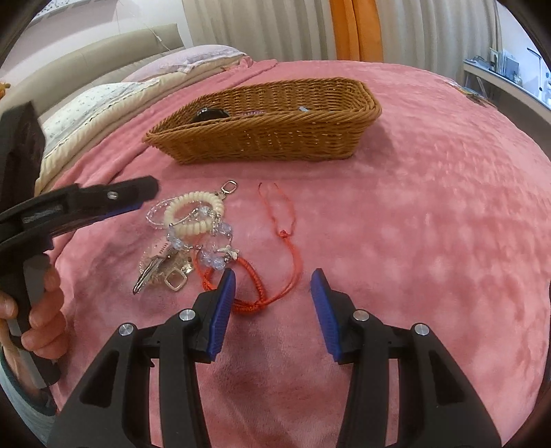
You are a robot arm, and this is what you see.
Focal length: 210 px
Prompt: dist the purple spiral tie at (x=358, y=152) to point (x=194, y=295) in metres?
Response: I can't tell, because I don't see any purple spiral tie.

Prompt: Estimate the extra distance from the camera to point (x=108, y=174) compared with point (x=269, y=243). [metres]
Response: Close to 0.134 m.

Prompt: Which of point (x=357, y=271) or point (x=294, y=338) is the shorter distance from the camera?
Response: Point (x=294, y=338) is closest.

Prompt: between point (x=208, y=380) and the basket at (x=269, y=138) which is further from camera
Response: The basket at (x=269, y=138).

